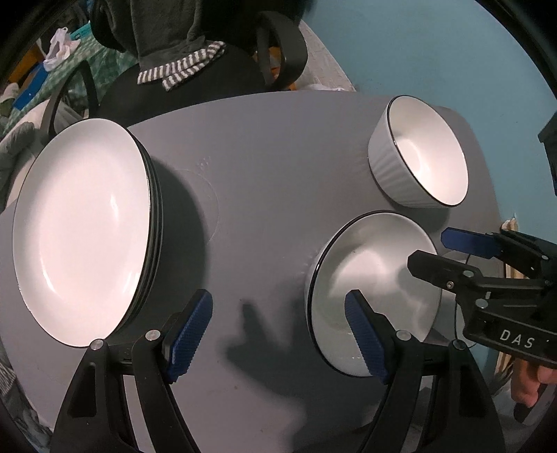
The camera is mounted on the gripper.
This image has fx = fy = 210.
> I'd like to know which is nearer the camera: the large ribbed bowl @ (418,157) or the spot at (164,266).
The spot at (164,266)
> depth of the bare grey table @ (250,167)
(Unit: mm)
176 mm
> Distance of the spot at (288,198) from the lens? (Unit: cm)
17.9 cm
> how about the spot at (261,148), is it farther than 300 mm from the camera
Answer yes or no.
No
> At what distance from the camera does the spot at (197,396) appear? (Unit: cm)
14.8 cm
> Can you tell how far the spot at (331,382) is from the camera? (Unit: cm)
16.9 cm
